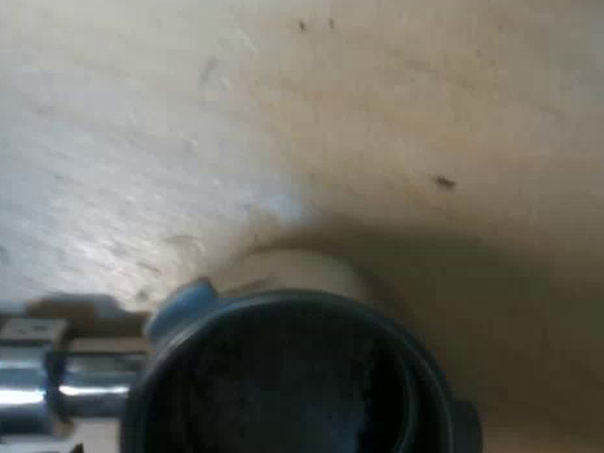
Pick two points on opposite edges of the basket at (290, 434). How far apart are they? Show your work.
Physical span ≈ 6.0 cm
Edge pixels: (120, 439), (458, 439)
Span in the image = 458 - 120 = 338 px
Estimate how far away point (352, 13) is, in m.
0.162
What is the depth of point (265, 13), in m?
0.163
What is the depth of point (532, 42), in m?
0.161
